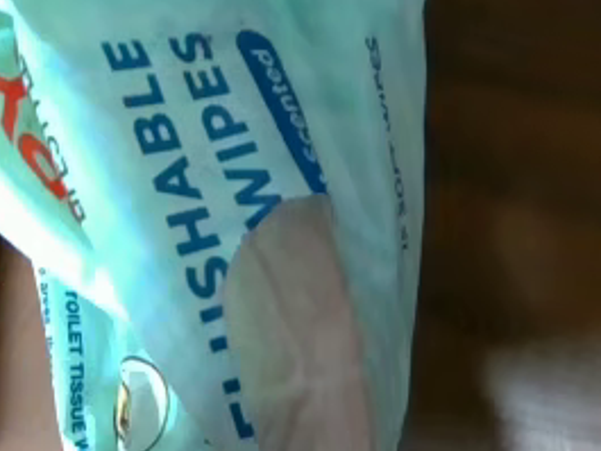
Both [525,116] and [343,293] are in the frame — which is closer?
[343,293]

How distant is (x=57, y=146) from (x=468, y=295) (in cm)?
6.2

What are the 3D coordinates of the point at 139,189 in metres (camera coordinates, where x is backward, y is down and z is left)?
(-0.068, -0.003, 0.015)

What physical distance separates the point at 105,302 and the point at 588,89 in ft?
0.211

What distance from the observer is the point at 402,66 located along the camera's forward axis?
0.088 m

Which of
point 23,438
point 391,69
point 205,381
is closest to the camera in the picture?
point 205,381

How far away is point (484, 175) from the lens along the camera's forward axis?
0.102 metres

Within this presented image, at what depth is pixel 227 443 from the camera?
0.066 m

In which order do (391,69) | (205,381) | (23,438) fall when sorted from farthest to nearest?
(23,438)
(391,69)
(205,381)

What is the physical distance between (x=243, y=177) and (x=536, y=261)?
0.160 ft

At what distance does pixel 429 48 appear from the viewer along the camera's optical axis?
0.100 meters

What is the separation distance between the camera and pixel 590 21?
3.70 inches

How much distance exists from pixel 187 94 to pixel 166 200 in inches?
0.44

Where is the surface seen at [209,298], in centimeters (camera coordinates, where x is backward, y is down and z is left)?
(-6.8, 0.7, 0.9)

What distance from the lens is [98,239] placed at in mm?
68

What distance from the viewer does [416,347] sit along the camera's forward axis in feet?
0.362

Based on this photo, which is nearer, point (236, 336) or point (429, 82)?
point (236, 336)

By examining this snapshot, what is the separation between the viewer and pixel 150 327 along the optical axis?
0.217ft

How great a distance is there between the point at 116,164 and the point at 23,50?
0.048ft

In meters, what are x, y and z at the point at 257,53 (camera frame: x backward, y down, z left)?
(-0.077, -0.017, 0.005)

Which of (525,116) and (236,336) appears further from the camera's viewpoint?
(525,116)

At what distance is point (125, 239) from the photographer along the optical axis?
0.067m

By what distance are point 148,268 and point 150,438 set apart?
0.054 ft
